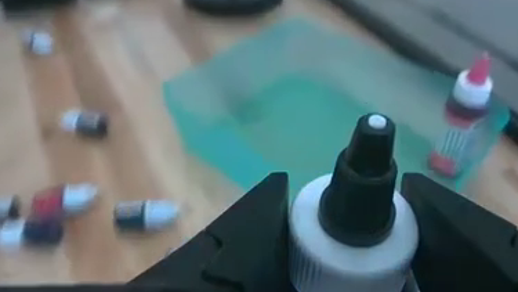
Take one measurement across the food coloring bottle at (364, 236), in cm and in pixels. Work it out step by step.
True size ≈ 2.5 cm
Edges: (290, 234), (417, 238)
Apparent size = √((417 − 290)² + (238 − 234)²) = 127 px
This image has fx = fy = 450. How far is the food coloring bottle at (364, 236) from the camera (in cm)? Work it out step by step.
Depth = focal length × true size ÷ apparent size = 450 × 2.5 ÷ 127 = 8.9 cm
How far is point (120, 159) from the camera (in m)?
0.417
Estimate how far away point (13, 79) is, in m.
0.505
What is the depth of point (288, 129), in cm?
45.4
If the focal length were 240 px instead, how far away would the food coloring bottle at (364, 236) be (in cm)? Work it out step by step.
Depth = focal length × true size ÷ apparent size = 240 × 2.5 ÷ 127 = 4.7 cm
